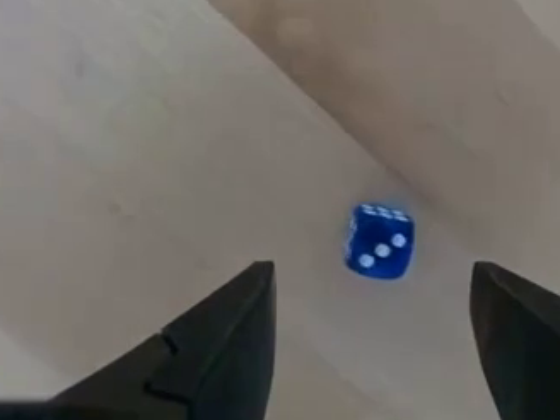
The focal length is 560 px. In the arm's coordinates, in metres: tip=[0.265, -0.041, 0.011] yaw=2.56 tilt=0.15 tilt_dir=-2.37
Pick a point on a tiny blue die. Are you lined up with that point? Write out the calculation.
Tiny blue die: at (379, 243)
Where the gripper would land: (372, 254)
Error right in the image ≈ 0.002 m
Error up in the image ≈ 0.002 m
Image right, in the arm's axes = (cos(yaw), sin(yaw)) = (cos(2.56), sin(2.56)) = (-0.836, 0.549)
Image up, in the arm's axes = (-sin(yaw), cos(yaw)) = (-0.549, -0.836)
Move = error right · image right + error up · image up = 0.002 · (-0.836, 0.549) + 0.002 · (-0.549, -0.836) = (-0.003, -0.001) m
New position = tip + move = (0.265, -0.041) + (-0.003, -0.001) = (0.262, -0.042) m
Distance to move = √((-0.003)² + (-0.001)²) = 0.003 m
Lined up (within 0.02 m)? 0.003 < 0.02, so yes
